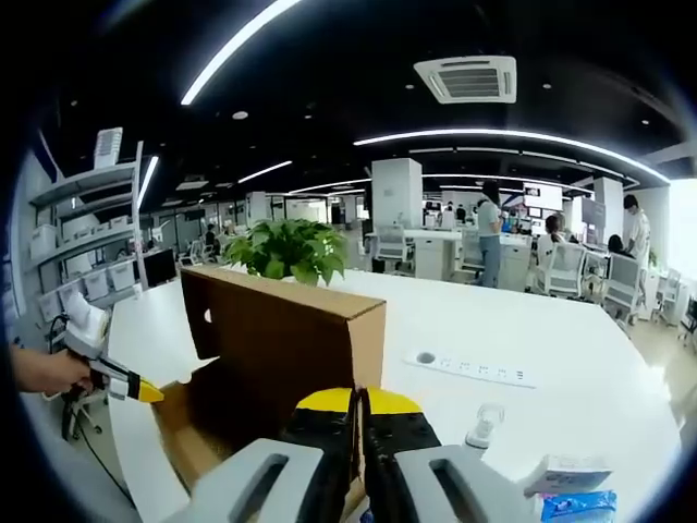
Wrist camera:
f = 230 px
> does the camera sit more than 8.9 ft from the point at (x=524, y=179)
Yes.
> Find the distance between the point at (x=431, y=422) and the camera.
Roughly 1.0 ft from the viewpoint.
> What's the camera depth reading for the point at (x=408, y=432)?
Maybe 0.2 ft.
> Need depth of the point at (x=493, y=104) from the camera.
Depth: 6.7 ft.
> What depth would a depth sensor at the camera report for the point at (x=551, y=206)?
It's 7.1 ft away.
> Is the point at (x=478, y=114) less than 6.1 ft out from the lens?
No.
